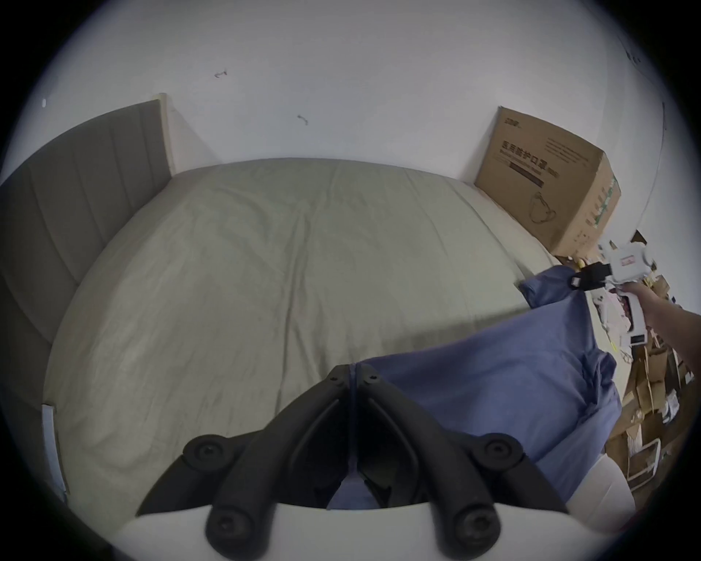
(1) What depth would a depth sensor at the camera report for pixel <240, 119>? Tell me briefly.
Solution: Pixel <240, 119> appears at a camera distance of 567 millimetres.
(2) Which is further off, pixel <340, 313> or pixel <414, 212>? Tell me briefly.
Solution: Of pixel <340, 313> and pixel <414, 212>, the one farther from the camera is pixel <414, 212>.
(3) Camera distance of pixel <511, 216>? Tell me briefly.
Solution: Pixel <511, 216> appears at a camera distance of 727 millimetres.
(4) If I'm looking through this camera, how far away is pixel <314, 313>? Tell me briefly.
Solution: The camera is separated from pixel <314, 313> by 257 millimetres.
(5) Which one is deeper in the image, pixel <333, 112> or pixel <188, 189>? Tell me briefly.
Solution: Comparing how far pixel <188, 189> and pixel <333, 112> are from the camera, the farther is pixel <333, 112>.
